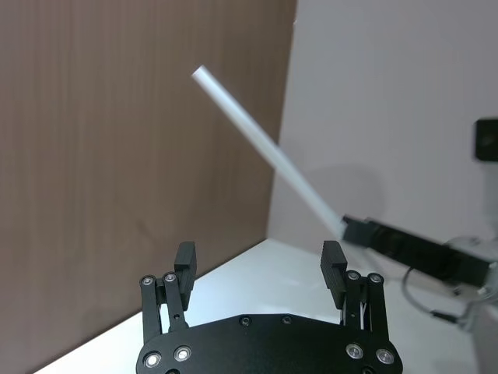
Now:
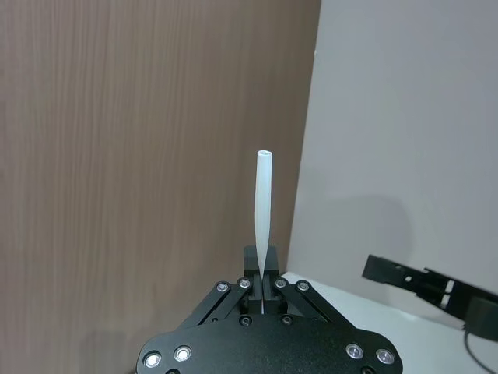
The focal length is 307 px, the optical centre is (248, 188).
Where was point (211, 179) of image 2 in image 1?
[186, 146]
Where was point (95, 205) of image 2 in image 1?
[69, 166]
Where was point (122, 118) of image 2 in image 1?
[93, 83]
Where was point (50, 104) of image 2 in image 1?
[18, 66]
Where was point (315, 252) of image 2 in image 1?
[293, 219]
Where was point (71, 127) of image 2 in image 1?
[41, 89]
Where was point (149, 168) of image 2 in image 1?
[122, 133]
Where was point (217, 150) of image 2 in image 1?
[192, 118]
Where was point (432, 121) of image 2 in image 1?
[404, 93]
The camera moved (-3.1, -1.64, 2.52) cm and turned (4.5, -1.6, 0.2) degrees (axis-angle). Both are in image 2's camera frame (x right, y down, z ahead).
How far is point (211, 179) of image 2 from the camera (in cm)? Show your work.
Same point in image 1: (186, 146)
Lens distortion: small
Without the rotation = (186, 146) rotated by (-4.5, 1.6, -0.2) degrees = (195, 171)
Disparity in x = 195 − 211 = -16 px
Pixels from centre = 195 − 248 = -53 px
Depth = (focal length × move right − pixels from centre × move ahead) ÷ disparity = (307 × (-3.1) − (-53) × 2.52) ÷ (-16) = (-951.7 − (-133.56)) ÷ (-16) = -818.14 ÷ (-16) = 51.1 cm
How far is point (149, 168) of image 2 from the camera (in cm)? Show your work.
Same point in image 1: (122, 133)
Lens distortion: small
Without the rotation = (122, 133) rotated by (-4.5, 1.6, -0.2) degrees = (133, 158)
Disparity in x = 133 − 149 = -16 px
Pixels from centre = 133 − 248 = -115 px
Depth = (focal length × move right − pixels from centre × move ahead) ÷ disparity = (307 × (-3.1) − (-115) × 2.52) ÷ (-16) = (-951.7 − (-289.8)) ÷ (-16) = -661.9 ÷ (-16) = 41.4 cm
